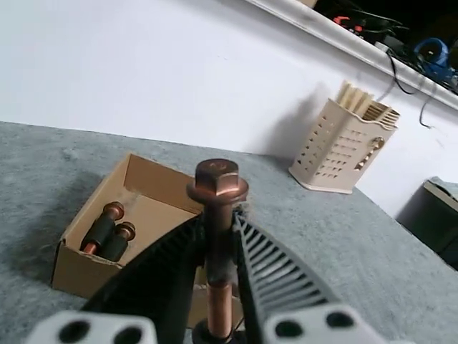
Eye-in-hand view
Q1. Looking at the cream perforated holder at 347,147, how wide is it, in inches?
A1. ~5.9 in

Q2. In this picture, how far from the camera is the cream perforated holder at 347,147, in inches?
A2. ~24.5 in

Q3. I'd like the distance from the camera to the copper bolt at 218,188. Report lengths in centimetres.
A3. ~11.2 cm

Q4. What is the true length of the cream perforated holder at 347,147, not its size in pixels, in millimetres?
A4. ~228 mm

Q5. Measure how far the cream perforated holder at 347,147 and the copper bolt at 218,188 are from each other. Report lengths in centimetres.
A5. ~56.3 cm

